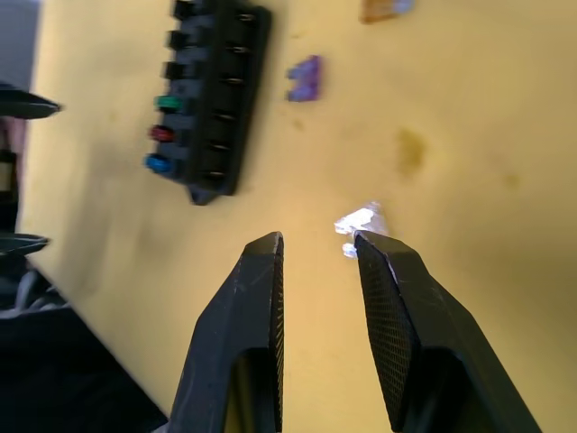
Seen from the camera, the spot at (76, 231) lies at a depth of 0.335 m.
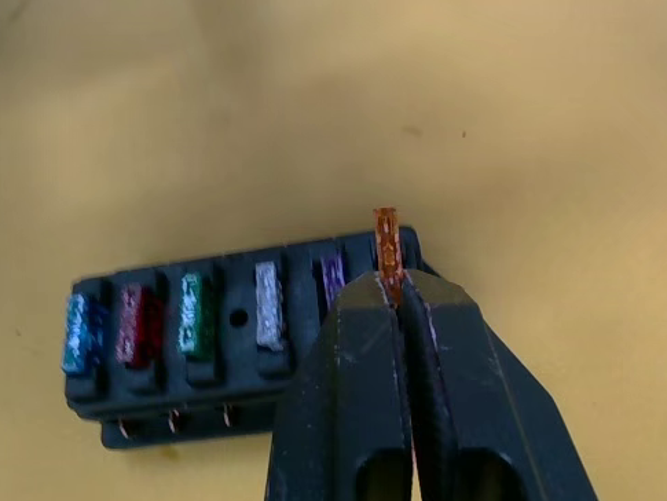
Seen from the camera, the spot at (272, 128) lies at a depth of 0.179 m.
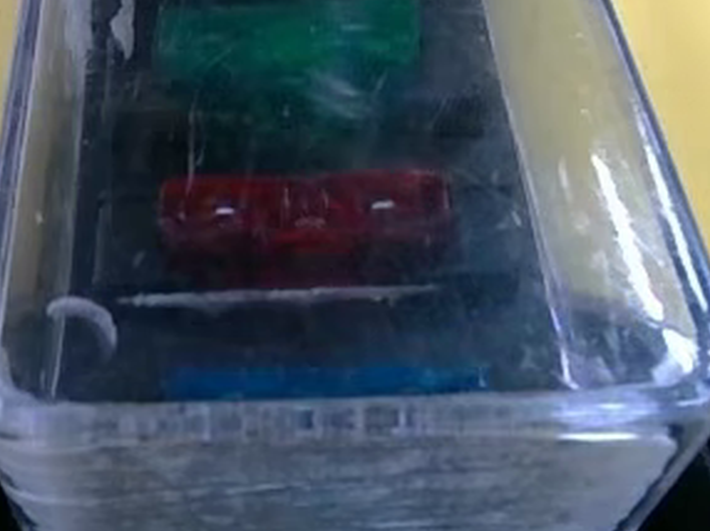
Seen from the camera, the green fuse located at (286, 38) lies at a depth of 0.072 m.
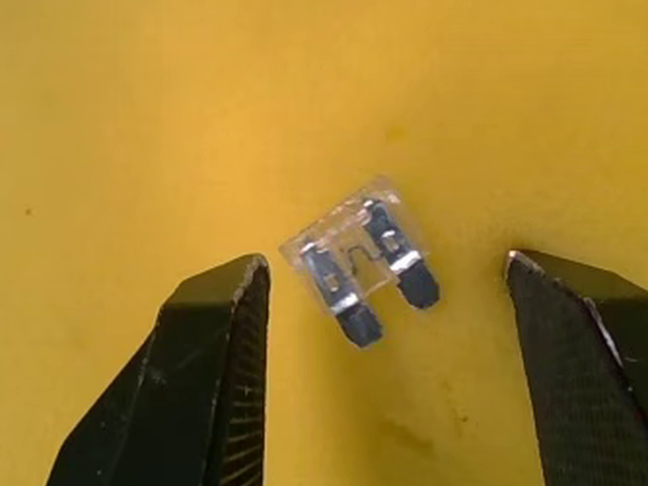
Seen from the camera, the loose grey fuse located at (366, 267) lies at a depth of 0.108 m.
